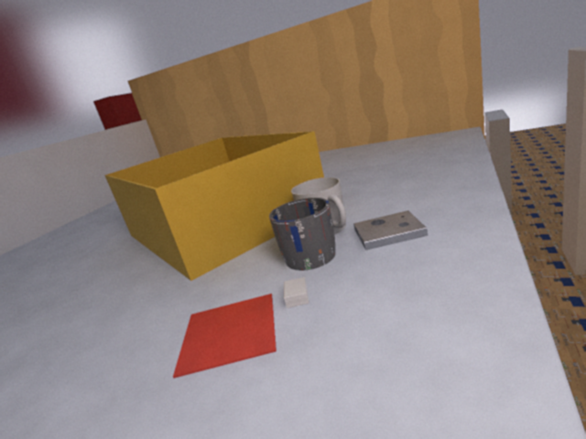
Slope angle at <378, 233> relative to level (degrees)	1
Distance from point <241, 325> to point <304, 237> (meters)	0.136
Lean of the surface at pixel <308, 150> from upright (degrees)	0
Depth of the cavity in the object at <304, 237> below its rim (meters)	0.070
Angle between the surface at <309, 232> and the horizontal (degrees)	89
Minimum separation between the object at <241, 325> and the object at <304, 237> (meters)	0.059
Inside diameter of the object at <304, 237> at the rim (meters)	0.079
